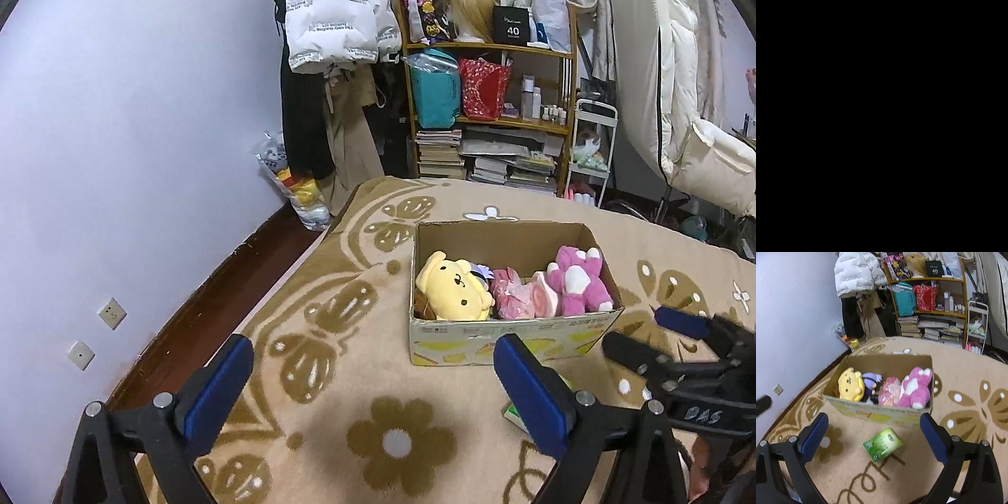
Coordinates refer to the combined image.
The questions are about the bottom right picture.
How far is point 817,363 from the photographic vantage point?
115.4 cm

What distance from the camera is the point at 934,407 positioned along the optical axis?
0.950 ft

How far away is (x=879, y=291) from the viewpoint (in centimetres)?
99.2

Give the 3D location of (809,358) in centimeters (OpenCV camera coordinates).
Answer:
(-74.2, -21.0, 106.0)

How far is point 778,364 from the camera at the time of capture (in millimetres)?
793

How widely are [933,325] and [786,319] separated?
1.383 metres

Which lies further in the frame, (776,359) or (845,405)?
(776,359)

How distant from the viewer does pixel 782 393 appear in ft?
2.877

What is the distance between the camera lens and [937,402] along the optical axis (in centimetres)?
29.8

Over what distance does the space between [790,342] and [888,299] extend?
108.2cm

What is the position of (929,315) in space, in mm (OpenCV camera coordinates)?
(456, -592, 959)

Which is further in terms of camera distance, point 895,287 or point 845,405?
point 895,287

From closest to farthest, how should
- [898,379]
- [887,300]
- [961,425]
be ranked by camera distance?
[961,425] → [898,379] → [887,300]

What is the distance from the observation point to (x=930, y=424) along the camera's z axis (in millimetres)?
88

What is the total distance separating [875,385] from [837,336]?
1.151 metres

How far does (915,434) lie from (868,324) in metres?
1.139

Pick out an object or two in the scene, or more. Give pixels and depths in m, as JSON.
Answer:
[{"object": "green tissue pack", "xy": [883, 444], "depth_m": 0.230}, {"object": "yellow dog plush", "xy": [851, 387], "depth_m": 0.277}, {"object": "small purple-haired doll", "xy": [870, 381], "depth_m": 0.330}, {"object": "pink bear plush", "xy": [916, 387], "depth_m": 0.229}, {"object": "cardboard box", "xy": [880, 414], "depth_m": 0.242}]

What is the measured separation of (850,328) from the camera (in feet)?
3.560
